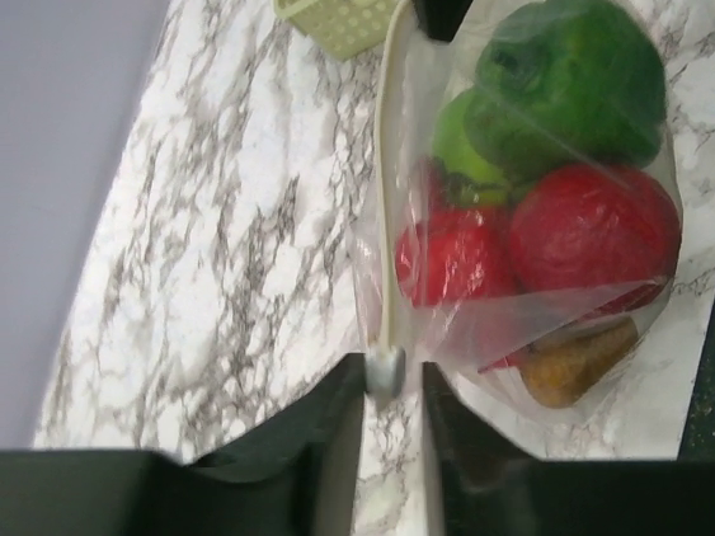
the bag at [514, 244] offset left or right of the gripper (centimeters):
right: 5.1
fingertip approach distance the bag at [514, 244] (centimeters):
7.7
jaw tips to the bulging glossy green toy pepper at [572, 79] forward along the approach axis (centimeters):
11.5
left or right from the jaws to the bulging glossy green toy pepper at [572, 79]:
right
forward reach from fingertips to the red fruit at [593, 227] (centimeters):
7.2
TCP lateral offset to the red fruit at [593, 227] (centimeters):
right: 8.0
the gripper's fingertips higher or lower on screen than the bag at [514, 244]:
lower
